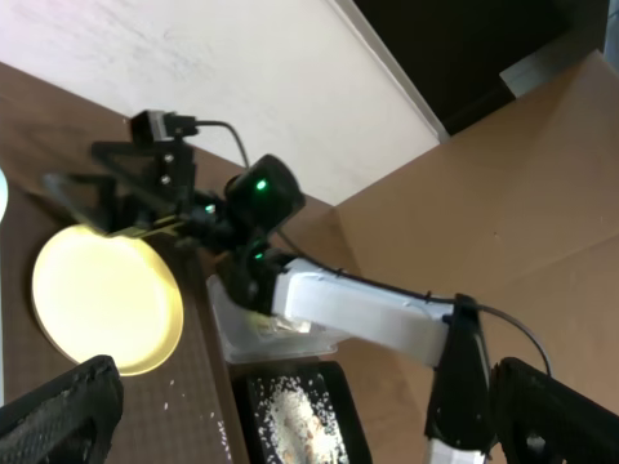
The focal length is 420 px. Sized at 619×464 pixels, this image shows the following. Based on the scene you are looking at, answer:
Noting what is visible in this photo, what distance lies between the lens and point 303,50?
2.277 ft

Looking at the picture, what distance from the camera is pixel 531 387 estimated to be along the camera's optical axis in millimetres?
79

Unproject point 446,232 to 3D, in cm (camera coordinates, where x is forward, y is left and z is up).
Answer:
(109.8, -35.7, -0.2)

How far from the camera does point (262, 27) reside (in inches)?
24.68

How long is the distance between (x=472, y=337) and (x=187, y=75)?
0.55 m

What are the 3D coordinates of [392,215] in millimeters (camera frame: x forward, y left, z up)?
(1182, -232, 45)

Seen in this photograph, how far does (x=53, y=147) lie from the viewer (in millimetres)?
526

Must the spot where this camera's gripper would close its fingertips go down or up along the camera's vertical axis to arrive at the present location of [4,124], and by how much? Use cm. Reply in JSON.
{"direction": "up", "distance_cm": 16.1}

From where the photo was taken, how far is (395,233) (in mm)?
1169

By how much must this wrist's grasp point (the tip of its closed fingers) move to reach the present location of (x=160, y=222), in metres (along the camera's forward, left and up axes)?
(0.304, 0.140, 0.043)

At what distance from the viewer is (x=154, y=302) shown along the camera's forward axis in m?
0.53

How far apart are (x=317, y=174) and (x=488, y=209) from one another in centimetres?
43.6

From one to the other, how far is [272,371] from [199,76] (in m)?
0.48

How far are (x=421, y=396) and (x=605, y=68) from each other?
35.37 inches

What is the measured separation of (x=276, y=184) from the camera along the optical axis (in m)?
0.43

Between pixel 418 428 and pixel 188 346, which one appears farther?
pixel 418 428

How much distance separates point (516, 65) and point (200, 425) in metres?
1.16

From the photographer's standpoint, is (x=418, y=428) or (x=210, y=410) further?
(x=418, y=428)

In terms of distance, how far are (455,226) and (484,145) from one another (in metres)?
0.23

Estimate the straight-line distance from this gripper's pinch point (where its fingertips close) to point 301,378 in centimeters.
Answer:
64.3

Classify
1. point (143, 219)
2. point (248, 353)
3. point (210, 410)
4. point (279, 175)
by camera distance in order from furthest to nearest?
1. point (248, 353)
2. point (210, 410)
3. point (279, 175)
4. point (143, 219)

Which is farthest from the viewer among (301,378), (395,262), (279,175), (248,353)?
(395,262)

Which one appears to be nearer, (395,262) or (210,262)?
(210,262)

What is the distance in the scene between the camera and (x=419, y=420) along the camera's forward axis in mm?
1024

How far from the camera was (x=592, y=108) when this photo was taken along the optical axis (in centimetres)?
98.2

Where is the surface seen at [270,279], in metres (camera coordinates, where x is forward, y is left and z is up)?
(0.444, 0.042, -0.050)

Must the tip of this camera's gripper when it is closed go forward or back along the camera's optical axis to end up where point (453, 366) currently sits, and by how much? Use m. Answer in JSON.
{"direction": "forward", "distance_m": 0.275}
